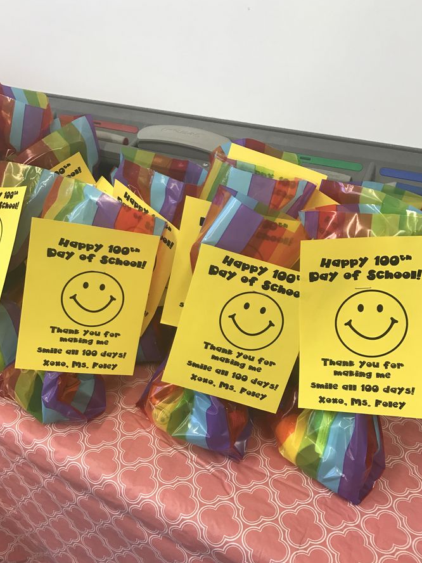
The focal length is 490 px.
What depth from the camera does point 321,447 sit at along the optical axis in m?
0.55

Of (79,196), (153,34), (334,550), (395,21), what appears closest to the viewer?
(334,550)

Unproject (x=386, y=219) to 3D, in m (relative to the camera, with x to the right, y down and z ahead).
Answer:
(0.19, -0.07, 0.52)

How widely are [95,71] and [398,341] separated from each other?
3.00 feet

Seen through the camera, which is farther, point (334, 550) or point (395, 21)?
point (395, 21)

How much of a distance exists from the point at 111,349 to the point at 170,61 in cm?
68

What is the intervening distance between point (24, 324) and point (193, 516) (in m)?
0.31

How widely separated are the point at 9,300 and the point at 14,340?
0.19ft

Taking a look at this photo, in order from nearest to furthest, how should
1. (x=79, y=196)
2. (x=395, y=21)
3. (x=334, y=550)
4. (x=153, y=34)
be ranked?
(x=334, y=550)
(x=79, y=196)
(x=395, y=21)
(x=153, y=34)

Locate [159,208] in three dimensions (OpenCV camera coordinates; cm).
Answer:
(-7, -10, 68)

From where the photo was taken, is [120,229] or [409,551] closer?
[409,551]

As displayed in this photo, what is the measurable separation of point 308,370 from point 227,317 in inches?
4.4

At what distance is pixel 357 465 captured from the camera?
1.74 feet

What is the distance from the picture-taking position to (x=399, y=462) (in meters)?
0.59

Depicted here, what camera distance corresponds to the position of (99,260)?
60 cm

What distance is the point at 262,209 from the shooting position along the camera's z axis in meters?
0.56

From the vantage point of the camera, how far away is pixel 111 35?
1.05 meters

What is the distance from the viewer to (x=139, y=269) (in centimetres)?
62

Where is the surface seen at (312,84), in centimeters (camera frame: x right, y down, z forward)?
(19, -38, 93)

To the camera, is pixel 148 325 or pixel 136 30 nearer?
pixel 148 325

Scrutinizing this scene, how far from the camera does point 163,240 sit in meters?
0.64

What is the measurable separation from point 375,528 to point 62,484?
0.38 meters

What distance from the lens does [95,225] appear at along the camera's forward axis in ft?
1.96
